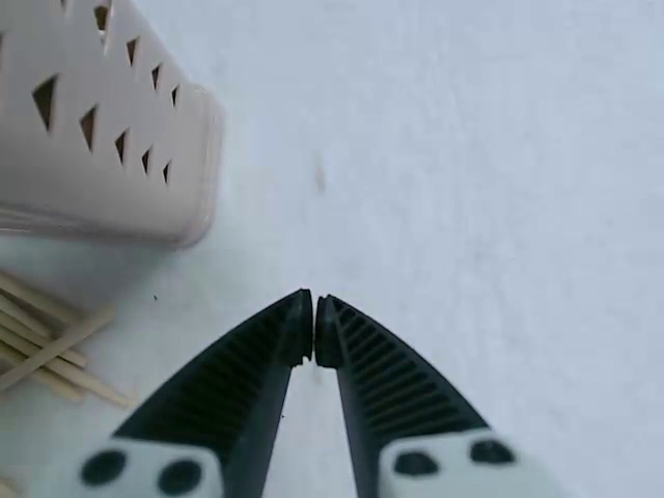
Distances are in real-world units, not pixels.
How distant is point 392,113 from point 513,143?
57 mm

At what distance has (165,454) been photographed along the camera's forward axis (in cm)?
7.5

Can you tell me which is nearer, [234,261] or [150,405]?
[150,405]

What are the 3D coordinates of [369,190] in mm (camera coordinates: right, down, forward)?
(13, -27, 214)

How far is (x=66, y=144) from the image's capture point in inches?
4.28

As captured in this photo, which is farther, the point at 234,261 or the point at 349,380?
the point at 234,261

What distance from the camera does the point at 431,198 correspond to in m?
0.213

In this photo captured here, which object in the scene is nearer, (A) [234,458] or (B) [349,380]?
(A) [234,458]

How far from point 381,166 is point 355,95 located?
36 millimetres

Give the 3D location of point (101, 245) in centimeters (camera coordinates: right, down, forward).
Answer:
(-11.0, -0.2, 21.6)

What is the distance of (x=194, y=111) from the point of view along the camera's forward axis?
0.630 feet

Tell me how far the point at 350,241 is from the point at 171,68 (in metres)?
0.099

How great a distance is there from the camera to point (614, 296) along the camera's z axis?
20.6cm

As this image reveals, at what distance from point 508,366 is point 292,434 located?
99 mm

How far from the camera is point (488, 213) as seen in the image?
21.1 centimetres

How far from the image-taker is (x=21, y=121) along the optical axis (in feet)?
0.303

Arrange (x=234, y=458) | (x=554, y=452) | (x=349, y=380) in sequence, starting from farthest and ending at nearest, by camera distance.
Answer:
(x=554, y=452) > (x=349, y=380) > (x=234, y=458)

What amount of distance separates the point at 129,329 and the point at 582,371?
200 millimetres

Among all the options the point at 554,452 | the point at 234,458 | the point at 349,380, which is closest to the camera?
the point at 234,458

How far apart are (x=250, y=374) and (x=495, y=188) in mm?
153

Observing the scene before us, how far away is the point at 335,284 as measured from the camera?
21.1cm

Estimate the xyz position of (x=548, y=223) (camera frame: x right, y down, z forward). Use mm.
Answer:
(92, -12, 210)

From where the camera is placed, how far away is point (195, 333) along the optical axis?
210 mm
